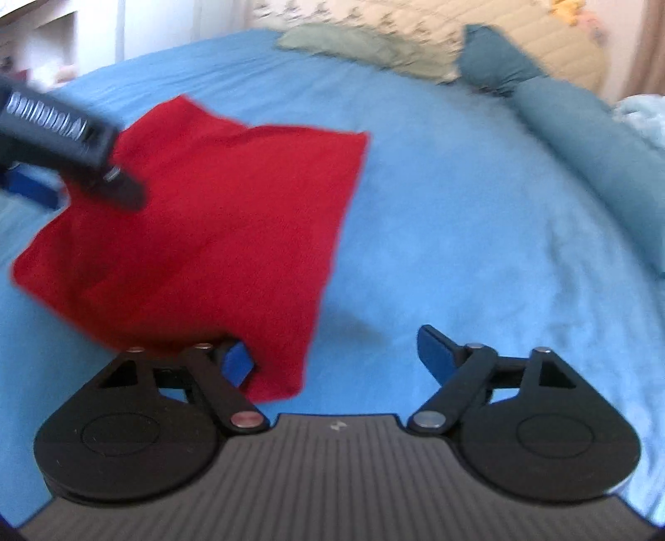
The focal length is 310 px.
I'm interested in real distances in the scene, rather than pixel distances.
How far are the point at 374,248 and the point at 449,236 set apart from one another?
79mm

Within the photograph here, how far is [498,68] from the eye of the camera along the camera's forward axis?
95.3cm

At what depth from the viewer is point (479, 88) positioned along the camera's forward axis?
39.60 inches

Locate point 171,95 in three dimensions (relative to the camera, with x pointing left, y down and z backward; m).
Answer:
(0.268, -0.270, -0.387)

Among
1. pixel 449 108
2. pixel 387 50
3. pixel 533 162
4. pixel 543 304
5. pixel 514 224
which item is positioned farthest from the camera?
pixel 387 50

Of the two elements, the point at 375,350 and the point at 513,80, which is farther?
the point at 513,80

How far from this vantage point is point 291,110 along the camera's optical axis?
1.322 ft

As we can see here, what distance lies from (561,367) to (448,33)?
148.4 centimetres

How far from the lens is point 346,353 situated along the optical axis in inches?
5.86

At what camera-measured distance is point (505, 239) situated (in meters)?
0.27

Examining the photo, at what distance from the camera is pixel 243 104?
39.0 centimetres

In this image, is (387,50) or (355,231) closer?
(355,231)

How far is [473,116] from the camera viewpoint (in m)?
0.68

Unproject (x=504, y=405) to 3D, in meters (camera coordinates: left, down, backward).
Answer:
(-0.039, 0.034, -0.060)

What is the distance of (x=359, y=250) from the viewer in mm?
208

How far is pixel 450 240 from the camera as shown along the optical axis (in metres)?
0.24

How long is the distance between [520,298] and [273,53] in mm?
968

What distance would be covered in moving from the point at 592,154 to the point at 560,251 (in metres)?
0.39

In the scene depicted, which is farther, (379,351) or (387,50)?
(387,50)

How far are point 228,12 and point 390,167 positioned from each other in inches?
62.08

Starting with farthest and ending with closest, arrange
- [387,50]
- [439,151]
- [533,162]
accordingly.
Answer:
[387,50]
[533,162]
[439,151]

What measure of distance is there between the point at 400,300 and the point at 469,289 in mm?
60

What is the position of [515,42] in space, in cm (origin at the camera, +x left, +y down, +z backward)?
(-81.3, -102.0, -97.4)
